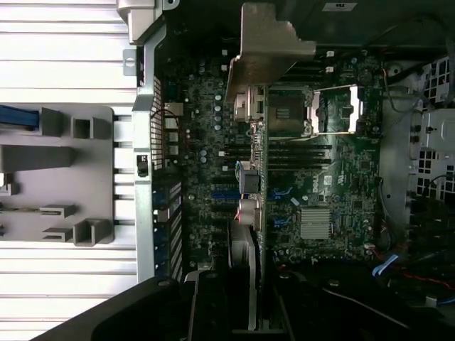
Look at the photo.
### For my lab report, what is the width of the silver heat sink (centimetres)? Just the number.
4.4

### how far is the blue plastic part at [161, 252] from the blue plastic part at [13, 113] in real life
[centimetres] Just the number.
24.5

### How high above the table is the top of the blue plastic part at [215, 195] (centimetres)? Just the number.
1.7

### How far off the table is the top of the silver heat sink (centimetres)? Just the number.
1.9

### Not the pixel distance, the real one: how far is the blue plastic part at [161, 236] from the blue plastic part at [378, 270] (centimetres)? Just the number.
25.0

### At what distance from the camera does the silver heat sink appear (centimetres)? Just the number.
40.5

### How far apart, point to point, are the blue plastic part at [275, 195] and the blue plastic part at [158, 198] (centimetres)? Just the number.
17.3

